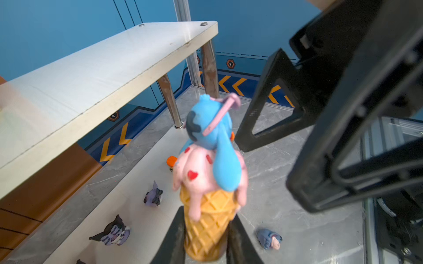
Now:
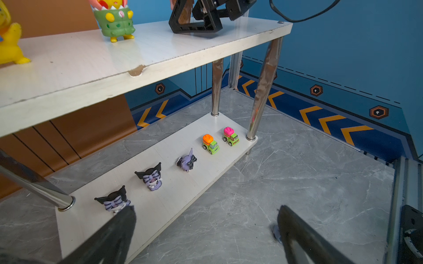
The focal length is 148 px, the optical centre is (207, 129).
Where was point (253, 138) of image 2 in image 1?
hidden
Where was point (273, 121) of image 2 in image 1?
[241, 113]
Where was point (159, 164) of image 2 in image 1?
[117, 216]
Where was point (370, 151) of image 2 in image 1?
hidden
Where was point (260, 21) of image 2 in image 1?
[182, 26]
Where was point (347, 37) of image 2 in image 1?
[289, 10]
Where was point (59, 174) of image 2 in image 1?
[17, 253]
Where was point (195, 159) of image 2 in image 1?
[160, 191]
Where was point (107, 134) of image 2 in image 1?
[66, 184]
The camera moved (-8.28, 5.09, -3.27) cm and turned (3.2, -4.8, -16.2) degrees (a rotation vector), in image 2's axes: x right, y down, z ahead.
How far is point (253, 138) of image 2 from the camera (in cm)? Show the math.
Same point in image 1: hidden, so can't triangulate
Estimated depth: about 46.4 cm
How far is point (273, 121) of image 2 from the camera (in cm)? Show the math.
Same point in image 1: (241, 113)
Lens distortion: small
With the camera's turn undone = (241, 113) rotated by (-3.2, 4.8, 16.2) degrees = (256, 133)
Disparity in x = 256 - 273 = -17 px
Pixels from centre = 256 - 207 = 49 px
Depth = (focal length * move right - pixels from centre * move ahead) / disparity = (148 * (-8.28) - 49 * (-3.27)) / (-17) = (-1225.44 - (-160.23)) / (-17) = -1065.21 / (-17) = 62.7 cm
